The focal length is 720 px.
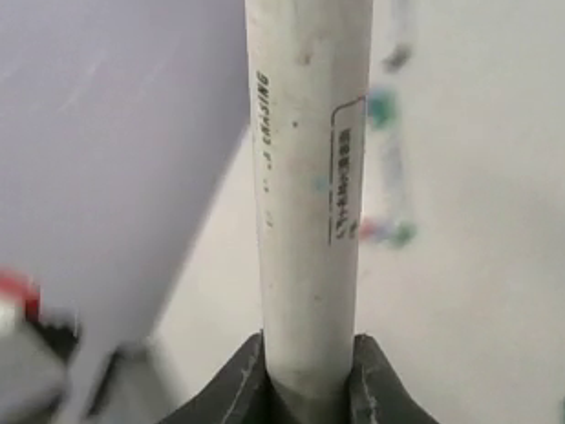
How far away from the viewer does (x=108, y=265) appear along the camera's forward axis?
0.757 m

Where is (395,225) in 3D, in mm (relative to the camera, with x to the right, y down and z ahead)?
(77, 10, 481)

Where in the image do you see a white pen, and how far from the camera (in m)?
(308, 136), 0.096 m

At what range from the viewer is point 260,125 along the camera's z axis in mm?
99

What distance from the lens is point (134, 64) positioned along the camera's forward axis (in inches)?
27.42

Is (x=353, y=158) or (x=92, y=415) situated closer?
(x=353, y=158)

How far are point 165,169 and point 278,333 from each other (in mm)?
644

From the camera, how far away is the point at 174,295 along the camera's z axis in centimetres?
70.4

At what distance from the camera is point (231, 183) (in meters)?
0.674

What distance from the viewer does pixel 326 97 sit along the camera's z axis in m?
0.093

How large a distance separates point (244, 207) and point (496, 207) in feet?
0.913

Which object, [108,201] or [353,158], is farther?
[108,201]

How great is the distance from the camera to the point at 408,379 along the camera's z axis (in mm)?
434

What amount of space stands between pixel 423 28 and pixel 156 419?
1.391 feet

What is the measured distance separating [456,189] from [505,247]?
0.059 meters

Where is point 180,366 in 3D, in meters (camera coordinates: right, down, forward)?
(-0.094, 0.143, 0.661)

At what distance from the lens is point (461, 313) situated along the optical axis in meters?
0.415

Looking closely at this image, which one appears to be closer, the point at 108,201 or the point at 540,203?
the point at 540,203
